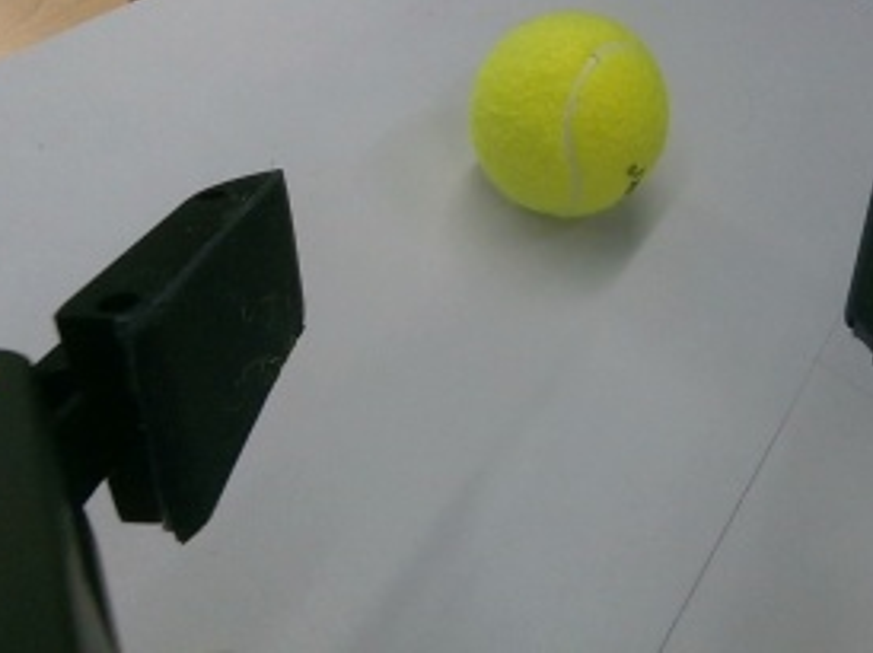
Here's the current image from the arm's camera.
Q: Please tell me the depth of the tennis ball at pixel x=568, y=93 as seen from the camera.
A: 8.0 in
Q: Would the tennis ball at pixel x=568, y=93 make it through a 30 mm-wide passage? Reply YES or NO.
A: NO
